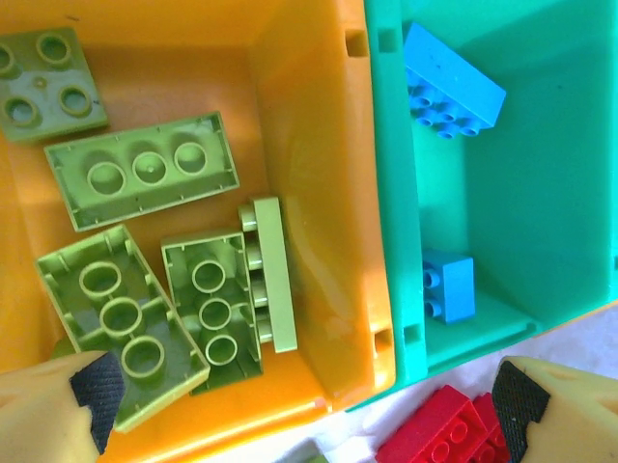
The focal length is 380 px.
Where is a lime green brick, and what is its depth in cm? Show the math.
Location: (50, 98)
Opposite edges: (42, 31), (55, 135)
Apparent size = √((55 − 42)² + (135 − 31)²) = 105 px
True size ≈ 3.3 cm
Depth = focal length × true size / apparent size = 380 × 3.3 / 105 = 11.9 cm
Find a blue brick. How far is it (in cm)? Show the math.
Location: (454, 96)
Opposite edges: (417, 121), (464, 60)
Apparent size = √((464 − 417)² + (121 − 60)²) = 77 px
True size ≈ 3.5 cm
Depth = focal length × true size / apparent size = 380 × 3.5 / 77 = 17.3 cm
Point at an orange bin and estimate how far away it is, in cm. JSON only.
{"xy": [280, 65], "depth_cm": 14.0}
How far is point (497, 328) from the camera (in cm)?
18.9
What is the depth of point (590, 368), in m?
0.30
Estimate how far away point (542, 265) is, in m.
0.19
